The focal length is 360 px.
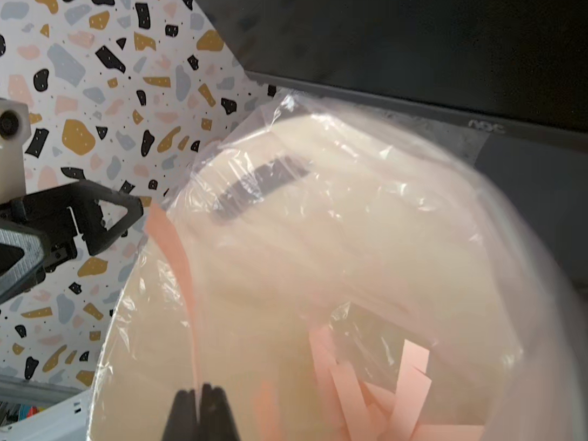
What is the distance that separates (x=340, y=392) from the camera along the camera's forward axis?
1.080 ft

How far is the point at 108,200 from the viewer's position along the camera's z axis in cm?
29.5

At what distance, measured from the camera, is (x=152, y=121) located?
0.680m

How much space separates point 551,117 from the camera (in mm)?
228

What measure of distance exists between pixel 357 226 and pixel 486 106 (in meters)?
0.099

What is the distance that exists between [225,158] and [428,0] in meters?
0.136

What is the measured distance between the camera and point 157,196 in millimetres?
732

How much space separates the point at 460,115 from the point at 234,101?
59.1cm

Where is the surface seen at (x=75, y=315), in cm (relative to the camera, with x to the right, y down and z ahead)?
(-46.2, 19.1, 69.1)

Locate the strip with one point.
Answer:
[177,260]

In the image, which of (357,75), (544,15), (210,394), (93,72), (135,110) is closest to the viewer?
(210,394)

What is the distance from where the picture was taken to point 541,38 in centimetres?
19.4

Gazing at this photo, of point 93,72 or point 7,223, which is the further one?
point 93,72

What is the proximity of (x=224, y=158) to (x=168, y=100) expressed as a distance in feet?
1.758

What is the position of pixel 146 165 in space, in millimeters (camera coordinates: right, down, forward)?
(-305, -106, 698)

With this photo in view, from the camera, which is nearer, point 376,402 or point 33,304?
point 376,402

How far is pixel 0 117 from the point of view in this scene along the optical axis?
8.83 inches

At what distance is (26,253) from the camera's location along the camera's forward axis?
204 millimetres
